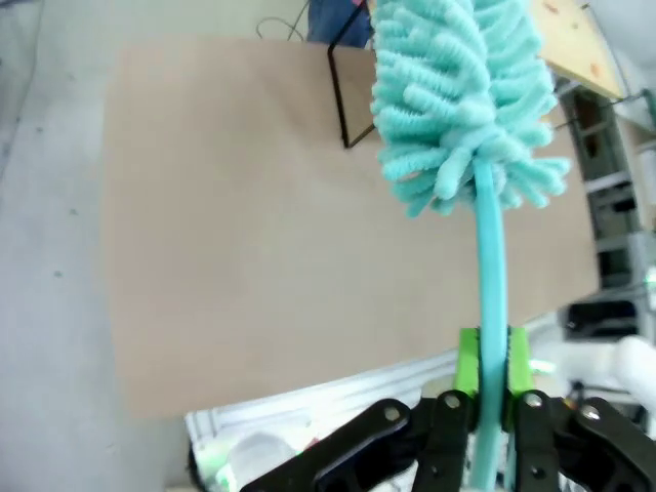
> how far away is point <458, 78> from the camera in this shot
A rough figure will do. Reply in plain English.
It's roughly 5 inches from the lens.
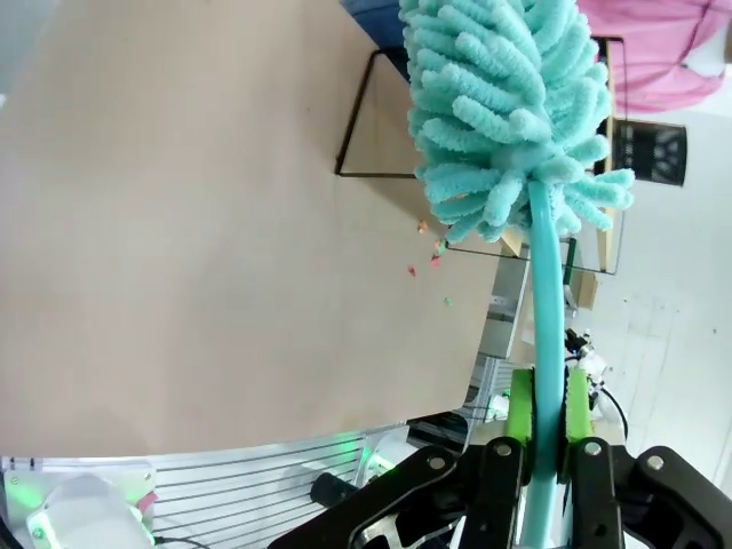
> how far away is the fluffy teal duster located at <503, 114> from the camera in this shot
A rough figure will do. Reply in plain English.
It's roughly 5 inches from the lens.
